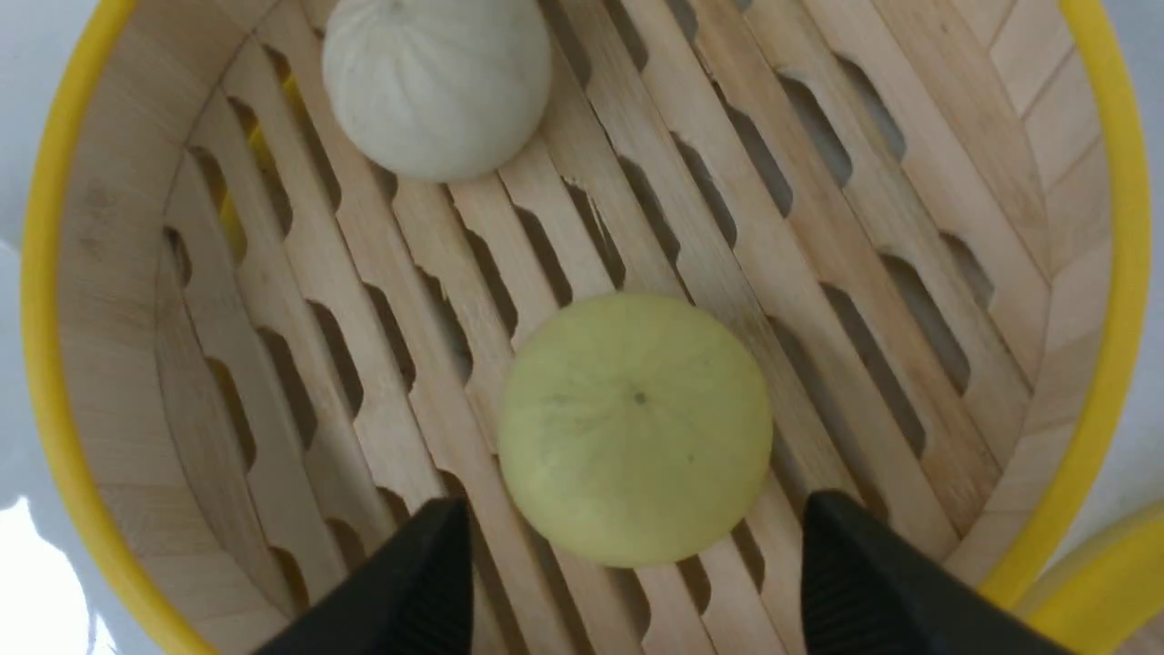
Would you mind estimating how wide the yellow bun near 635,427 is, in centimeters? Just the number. 5.5
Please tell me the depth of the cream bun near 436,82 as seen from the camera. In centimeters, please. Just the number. 17.8
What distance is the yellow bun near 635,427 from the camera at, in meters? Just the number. 0.157
